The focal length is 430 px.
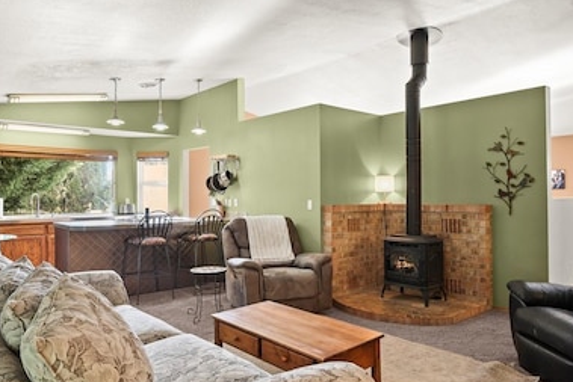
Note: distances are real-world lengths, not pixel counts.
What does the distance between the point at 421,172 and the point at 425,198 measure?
458 millimetres

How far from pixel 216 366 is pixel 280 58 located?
3.78m

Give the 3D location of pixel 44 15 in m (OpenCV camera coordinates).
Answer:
(-1.70, -1.23, 3.05)

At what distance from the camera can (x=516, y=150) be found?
4495 mm

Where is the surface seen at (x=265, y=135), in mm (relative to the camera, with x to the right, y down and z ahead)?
(-285, -753, 5826)

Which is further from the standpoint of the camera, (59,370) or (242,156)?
(242,156)

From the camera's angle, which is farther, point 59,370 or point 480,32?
point 480,32

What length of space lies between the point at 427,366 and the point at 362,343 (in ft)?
3.38

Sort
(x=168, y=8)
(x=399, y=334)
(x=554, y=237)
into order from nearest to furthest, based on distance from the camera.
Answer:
(x=168, y=8) < (x=399, y=334) < (x=554, y=237)

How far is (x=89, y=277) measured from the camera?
3016mm

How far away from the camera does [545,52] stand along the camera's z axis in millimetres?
4686

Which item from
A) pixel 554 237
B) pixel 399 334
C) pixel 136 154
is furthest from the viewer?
pixel 136 154

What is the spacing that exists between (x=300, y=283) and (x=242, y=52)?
250 centimetres

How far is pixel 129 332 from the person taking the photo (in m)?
1.36

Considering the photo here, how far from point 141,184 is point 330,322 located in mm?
5783

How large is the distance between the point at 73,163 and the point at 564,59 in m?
7.17

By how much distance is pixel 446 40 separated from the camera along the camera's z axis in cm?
441

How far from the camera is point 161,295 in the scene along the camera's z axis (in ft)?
17.9

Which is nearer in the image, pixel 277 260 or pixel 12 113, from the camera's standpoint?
pixel 277 260

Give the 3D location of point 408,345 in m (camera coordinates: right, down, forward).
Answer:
(0.98, 1.23, 3.44)

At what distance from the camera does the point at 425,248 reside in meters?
4.43

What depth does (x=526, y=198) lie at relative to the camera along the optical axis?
4.41 meters

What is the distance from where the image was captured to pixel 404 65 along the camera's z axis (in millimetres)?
5298
